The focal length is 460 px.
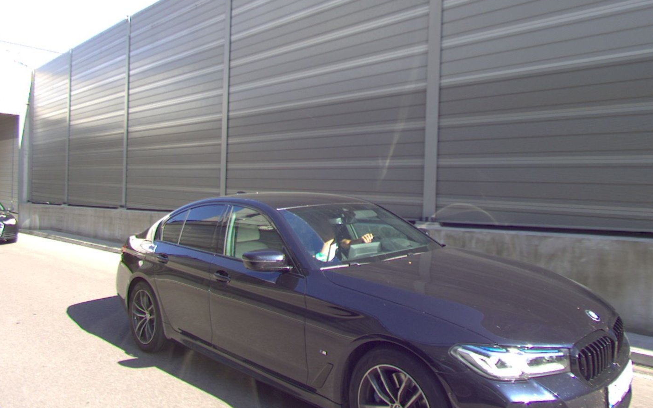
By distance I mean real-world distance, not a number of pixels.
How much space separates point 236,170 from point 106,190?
21.9 ft

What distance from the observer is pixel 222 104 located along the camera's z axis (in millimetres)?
9502

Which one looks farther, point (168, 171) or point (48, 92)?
point (48, 92)

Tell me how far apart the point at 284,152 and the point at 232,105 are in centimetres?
193

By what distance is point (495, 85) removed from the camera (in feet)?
17.4

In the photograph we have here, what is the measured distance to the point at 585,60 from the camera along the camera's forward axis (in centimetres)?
457

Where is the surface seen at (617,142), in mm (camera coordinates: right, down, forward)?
(2890, -590, 4355)

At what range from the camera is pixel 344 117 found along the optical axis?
7038 millimetres

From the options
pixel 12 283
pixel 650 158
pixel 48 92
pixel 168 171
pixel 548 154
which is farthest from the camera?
pixel 48 92

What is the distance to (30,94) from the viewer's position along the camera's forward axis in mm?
20338

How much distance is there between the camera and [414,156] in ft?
20.0

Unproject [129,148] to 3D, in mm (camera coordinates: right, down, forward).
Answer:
(-5260, -1464, 12845)

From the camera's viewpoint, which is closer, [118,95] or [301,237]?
[301,237]

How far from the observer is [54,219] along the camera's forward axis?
56.0 feet

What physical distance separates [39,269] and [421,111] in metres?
8.28

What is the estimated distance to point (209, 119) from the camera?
9937mm

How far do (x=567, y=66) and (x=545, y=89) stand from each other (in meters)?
0.31

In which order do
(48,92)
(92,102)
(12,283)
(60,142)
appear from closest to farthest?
(12,283) < (92,102) < (60,142) < (48,92)

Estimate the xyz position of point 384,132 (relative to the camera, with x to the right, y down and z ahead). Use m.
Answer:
(0.83, -0.98, 6.46)

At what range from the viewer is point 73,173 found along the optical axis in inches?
637

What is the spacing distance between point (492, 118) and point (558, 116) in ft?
2.46

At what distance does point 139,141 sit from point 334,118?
712 centimetres

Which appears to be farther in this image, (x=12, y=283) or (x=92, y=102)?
(x=92, y=102)
